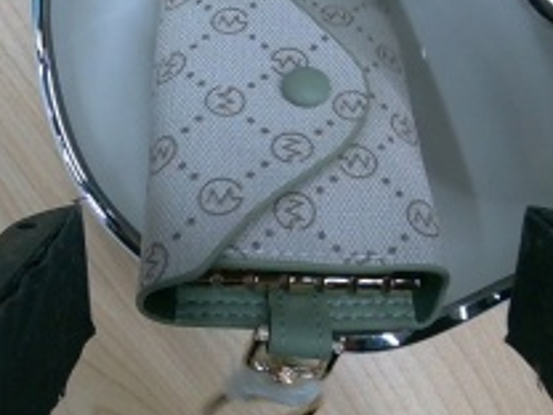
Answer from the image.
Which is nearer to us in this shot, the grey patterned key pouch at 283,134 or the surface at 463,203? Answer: It's the grey patterned key pouch at 283,134.
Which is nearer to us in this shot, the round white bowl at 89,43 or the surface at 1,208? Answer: It's the round white bowl at 89,43.
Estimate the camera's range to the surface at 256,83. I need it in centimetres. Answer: It's 12.6 cm away.
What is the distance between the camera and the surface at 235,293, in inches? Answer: It's 4.9 in away.
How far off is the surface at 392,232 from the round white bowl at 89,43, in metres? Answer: About 0.084 m apart.
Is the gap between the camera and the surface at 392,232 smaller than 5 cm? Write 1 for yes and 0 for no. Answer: 0
